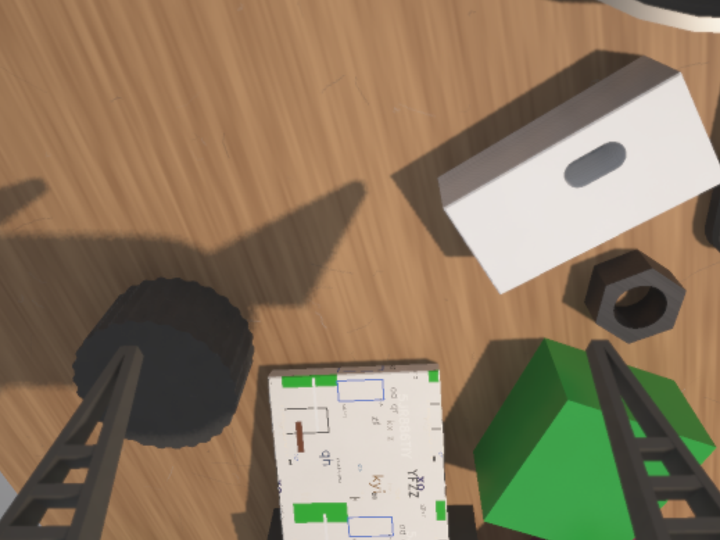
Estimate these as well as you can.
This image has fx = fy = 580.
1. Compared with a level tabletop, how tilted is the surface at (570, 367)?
About 90 degrees
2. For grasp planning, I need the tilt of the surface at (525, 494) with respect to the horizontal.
About 0 degrees
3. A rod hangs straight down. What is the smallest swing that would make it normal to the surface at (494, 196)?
About 0 degrees
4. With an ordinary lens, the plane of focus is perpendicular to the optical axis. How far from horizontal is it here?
About 30 degrees
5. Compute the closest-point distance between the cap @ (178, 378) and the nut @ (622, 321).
About 12.2 cm
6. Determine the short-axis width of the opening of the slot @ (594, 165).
About 0.8 cm
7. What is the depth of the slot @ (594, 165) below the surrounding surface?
About 1.6 cm
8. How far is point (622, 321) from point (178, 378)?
About 15.2 cm
